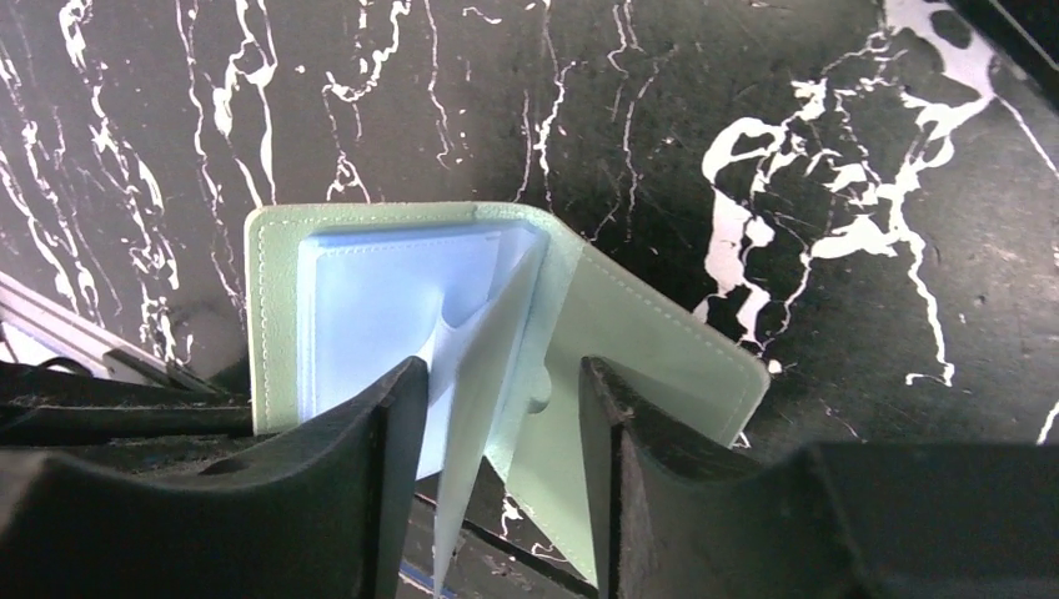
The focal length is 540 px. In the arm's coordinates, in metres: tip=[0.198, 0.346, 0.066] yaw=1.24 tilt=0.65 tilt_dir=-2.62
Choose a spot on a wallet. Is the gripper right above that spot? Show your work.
Wallet: at (461, 283)
Where the gripper would land: (529, 343)
Gap right in the image ~ -0.014 m
Gap up in the image ~ 0.020 m
Image right, in the arm's axes = (cos(yaw), sin(yaw)) = (cos(1.24), sin(1.24)) = (0.325, 0.946)
Image up, in the arm's axes = (-sin(yaw), cos(yaw)) = (-0.946, 0.325)
Move = gap right * image right + gap up * image up = -0.014 * (0.325, 0.946) + 0.020 * (-0.946, 0.325) = (-0.023, -0.007) m
Goal = tip + move = (0.198, 0.346) + (-0.023, -0.007) = (0.175, 0.339) m
Length of the move = sqrt((-0.023)**2 + (-0.007)**2) = 0.024 m
Lined up (within 0.02 m)? 0.024 >= 0.02, so no
